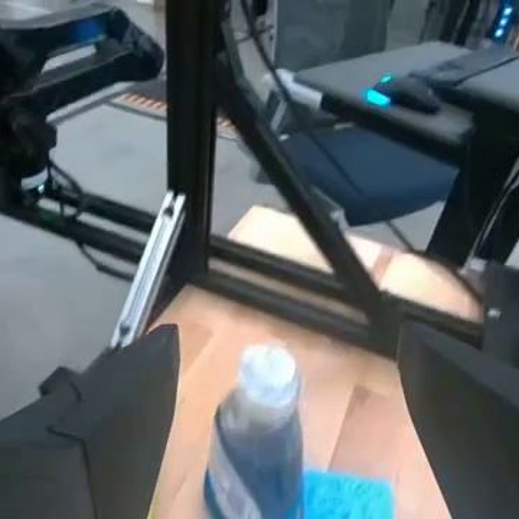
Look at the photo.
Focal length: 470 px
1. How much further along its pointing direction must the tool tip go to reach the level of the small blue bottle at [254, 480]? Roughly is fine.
About 10 cm
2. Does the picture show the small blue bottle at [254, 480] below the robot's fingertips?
Yes
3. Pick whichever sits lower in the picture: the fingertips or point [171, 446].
Point [171, 446]
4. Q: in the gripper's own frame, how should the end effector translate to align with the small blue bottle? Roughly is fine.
Left 1 cm / down 14 cm
